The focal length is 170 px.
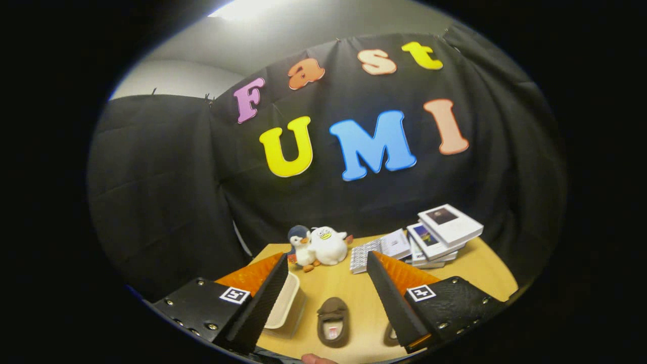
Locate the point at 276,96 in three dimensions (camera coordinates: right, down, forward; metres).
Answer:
(-0.294, -0.609, 0.782)

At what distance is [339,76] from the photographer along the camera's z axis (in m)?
0.65

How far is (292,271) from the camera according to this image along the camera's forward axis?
2.101 feet

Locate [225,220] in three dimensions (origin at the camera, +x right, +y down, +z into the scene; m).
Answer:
(-0.752, 0.269, 1.038)

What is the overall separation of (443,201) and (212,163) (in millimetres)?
1493

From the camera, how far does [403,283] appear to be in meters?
0.09

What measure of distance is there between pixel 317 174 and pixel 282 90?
0.59m

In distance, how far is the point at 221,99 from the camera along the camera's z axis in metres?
0.92

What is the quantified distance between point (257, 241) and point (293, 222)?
1.354 ft

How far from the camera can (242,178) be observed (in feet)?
3.21

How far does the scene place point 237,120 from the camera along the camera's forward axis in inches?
35.45

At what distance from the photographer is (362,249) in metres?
0.65

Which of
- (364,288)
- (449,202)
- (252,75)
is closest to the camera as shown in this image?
(364,288)

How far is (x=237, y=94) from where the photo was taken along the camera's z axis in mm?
863

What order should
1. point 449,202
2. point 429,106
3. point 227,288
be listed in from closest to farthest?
point 227,288
point 429,106
point 449,202

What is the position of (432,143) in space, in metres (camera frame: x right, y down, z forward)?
(0.469, -0.232, 0.606)

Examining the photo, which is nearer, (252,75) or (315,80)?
(315,80)

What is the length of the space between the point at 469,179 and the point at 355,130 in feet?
2.03

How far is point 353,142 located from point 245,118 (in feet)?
2.32

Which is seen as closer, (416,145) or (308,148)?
(416,145)

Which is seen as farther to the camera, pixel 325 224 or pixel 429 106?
pixel 325 224

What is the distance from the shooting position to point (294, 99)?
75.2cm

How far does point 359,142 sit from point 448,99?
532 millimetres
